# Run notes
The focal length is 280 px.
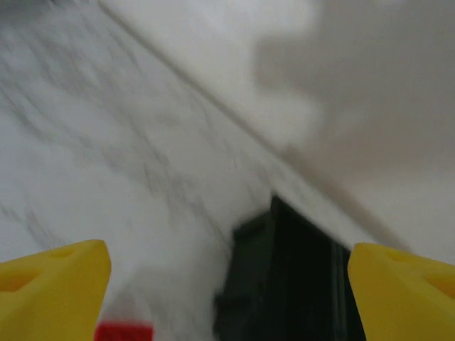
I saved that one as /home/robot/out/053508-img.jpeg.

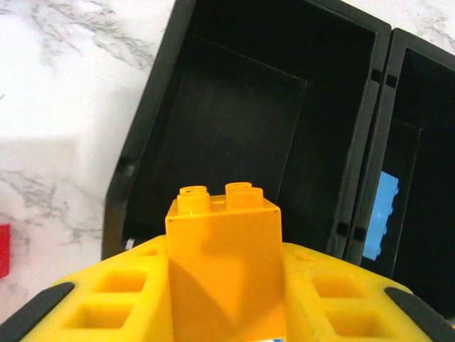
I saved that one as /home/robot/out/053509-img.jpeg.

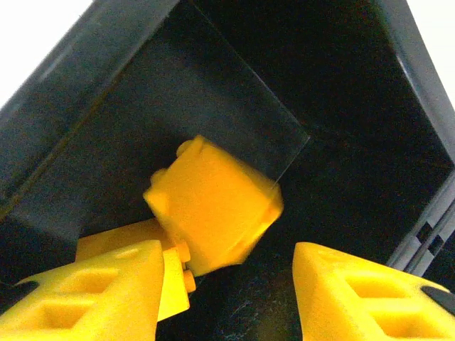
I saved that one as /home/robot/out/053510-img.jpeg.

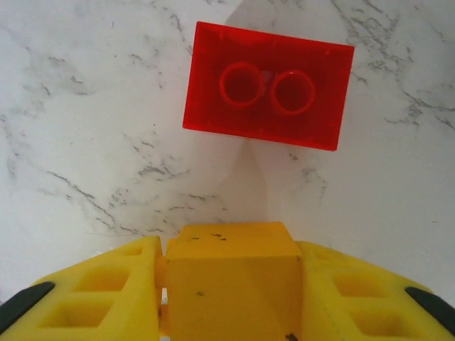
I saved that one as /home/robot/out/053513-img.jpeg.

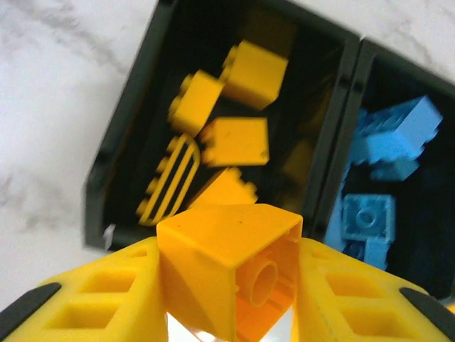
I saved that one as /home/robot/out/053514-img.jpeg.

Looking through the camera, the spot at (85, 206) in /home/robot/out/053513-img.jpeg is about 10.9 centimetres away.
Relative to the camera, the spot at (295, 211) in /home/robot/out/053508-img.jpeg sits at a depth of 35.4 centimetres.
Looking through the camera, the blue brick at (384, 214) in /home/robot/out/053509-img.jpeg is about 20.3 centimetres away.
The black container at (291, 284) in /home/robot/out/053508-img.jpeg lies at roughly 39.0 centimetres from the camera.
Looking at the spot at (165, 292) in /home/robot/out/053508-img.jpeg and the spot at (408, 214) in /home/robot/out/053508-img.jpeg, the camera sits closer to the spot at (165, 292) in /home/robot/out/053508-img.jpeg.
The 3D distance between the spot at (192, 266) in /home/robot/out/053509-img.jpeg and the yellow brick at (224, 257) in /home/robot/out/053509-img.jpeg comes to 0.9 centimetres.
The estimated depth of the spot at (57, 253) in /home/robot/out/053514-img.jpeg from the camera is 19.7 centimetres.
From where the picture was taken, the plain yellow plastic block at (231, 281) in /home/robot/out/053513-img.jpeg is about 8.0 centimetres away.
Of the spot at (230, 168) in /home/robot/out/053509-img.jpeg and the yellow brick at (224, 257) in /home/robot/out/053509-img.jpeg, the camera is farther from the spot at (230, 168) in /home/robot/out/053509-img.jpeg.
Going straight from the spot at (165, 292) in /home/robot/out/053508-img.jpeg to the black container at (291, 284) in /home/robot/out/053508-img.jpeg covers 19.0 centimetres.
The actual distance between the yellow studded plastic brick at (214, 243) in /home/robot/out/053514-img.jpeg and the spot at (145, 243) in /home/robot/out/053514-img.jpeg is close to 2.6 centimetres.
